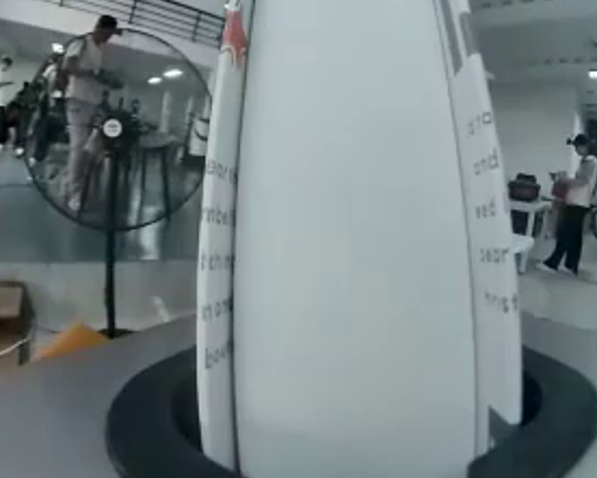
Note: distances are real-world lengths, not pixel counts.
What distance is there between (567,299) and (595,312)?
1.060 ft

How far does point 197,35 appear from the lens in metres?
6.643

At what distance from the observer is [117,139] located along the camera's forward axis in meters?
1.203

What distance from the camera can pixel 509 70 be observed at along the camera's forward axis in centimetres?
384.3

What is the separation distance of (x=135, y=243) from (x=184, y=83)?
4.290 ft

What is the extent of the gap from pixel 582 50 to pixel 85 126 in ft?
16.975

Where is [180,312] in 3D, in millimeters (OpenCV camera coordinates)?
(-744, 484, 2152)

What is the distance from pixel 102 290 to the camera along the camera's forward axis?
1862 millimetres

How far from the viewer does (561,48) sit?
2.913 m

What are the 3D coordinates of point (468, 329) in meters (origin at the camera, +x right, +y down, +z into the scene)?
(0.039, 0.023, 0.074)

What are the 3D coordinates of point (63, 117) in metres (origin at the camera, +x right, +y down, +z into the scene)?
(-0.895, -0.388, 1.064)

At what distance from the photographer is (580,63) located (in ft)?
10.285

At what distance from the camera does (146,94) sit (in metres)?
1.205

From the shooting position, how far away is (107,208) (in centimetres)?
128.7

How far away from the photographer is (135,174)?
130.1 centimetres

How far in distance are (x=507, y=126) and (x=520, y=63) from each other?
1281mm
